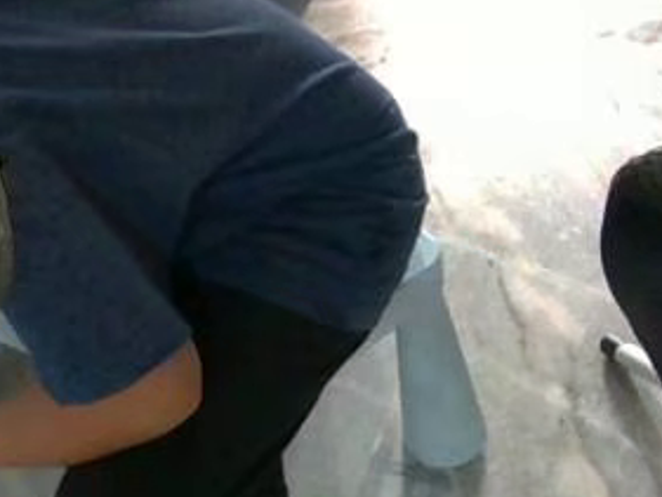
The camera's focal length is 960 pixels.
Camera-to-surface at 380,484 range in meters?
1.009 meters
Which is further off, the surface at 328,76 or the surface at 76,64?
The surface at 328,76
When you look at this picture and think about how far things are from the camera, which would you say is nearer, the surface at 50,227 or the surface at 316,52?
The surface at 50,227
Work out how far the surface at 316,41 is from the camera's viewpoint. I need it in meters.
0.673 meters
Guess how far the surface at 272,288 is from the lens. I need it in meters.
0.630 meters
